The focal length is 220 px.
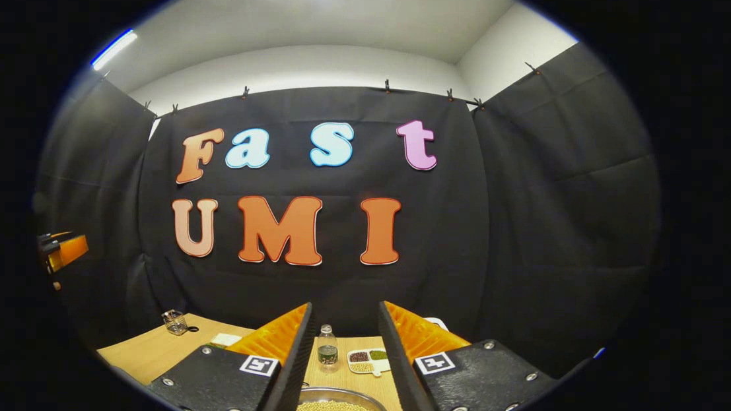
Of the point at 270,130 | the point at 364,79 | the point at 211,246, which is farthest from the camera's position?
the point at 364,79

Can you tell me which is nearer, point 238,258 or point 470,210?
point 238,258

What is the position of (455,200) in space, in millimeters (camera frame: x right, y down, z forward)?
(434, -27, 946)

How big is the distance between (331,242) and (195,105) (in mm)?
1292

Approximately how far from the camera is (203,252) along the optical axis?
0.76 m

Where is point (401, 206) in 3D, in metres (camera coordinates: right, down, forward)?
(0.158, 0.006, 0.924)

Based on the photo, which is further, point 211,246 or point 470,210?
point 470,210

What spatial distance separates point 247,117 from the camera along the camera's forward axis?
895 mm

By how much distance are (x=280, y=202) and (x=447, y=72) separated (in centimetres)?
220.0

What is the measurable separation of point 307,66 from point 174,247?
188.5cm

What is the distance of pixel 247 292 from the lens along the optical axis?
2.551 feet

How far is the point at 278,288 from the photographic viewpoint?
807 millimetres

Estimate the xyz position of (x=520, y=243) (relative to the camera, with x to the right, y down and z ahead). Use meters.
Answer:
(0.687, 0.175, 0.725)

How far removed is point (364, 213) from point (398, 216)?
0.15m

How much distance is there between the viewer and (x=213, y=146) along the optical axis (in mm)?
847

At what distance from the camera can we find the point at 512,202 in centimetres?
80.4

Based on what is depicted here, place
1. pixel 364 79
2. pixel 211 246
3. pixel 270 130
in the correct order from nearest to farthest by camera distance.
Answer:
pixel 211 246 → pixel 270 130 → pixel 364 79

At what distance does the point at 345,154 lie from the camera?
2.963ft

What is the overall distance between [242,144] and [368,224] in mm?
747

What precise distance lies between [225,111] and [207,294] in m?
1.13

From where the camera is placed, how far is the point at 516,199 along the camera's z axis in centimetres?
77.8

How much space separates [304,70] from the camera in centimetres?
145.1
